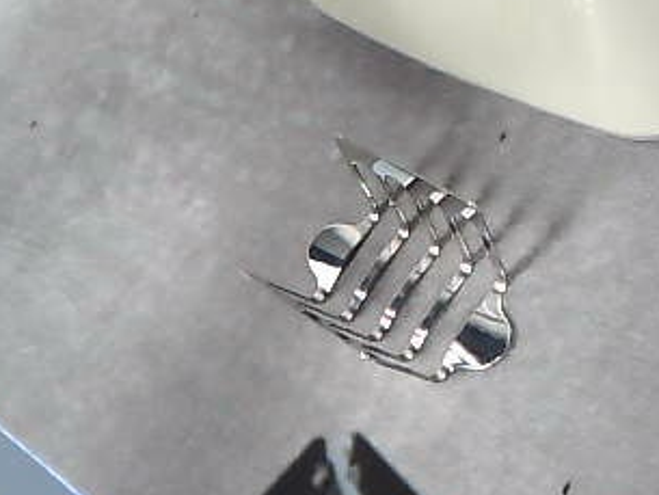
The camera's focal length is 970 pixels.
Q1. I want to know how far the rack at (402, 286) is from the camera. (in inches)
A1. It's about 17.6 inches away.

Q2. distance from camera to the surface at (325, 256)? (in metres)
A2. Roughly 0.472 metres.

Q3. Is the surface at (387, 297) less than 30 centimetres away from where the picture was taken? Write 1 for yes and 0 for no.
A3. 0

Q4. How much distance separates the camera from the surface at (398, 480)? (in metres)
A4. It's about 0.111 metres away.

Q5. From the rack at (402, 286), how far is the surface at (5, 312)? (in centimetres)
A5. Best guess: 23.9 centimetres.

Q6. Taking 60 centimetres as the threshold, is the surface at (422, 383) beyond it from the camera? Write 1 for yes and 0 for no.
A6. 0

